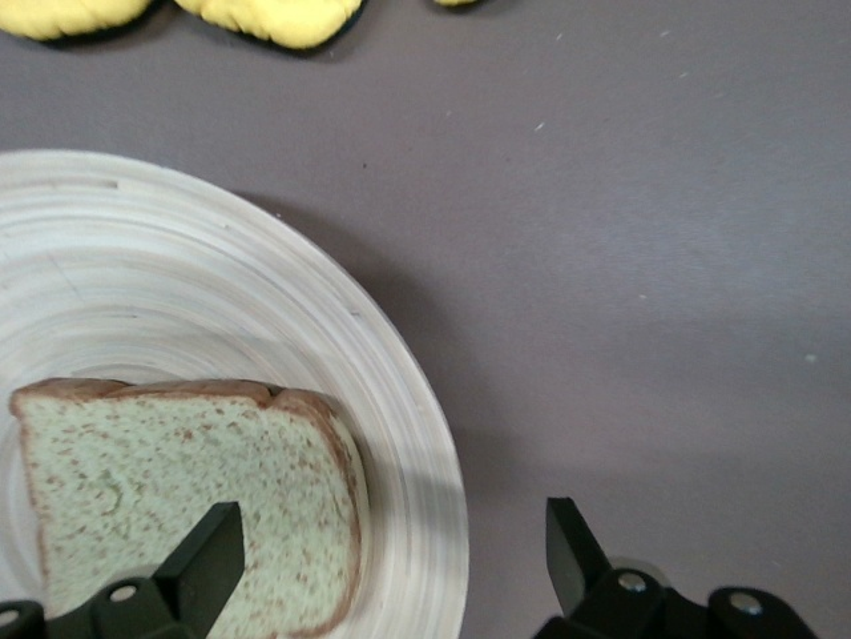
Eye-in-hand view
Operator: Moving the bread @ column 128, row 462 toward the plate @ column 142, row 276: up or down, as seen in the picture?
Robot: up
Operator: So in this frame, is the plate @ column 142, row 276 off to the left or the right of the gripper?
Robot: left
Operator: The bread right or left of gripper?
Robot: left
